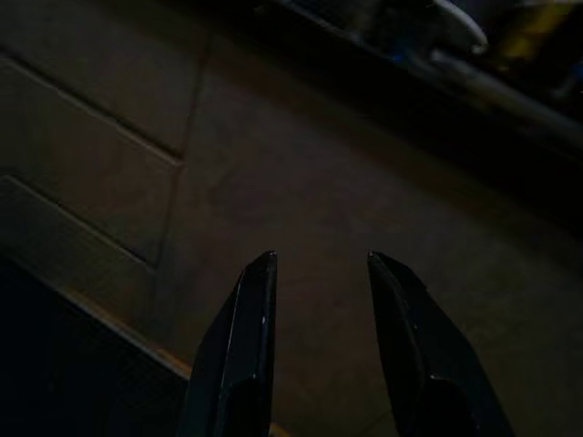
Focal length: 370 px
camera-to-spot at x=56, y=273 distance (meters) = 0.833
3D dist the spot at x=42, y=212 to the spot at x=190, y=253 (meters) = 0.354
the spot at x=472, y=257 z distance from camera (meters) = 0.420
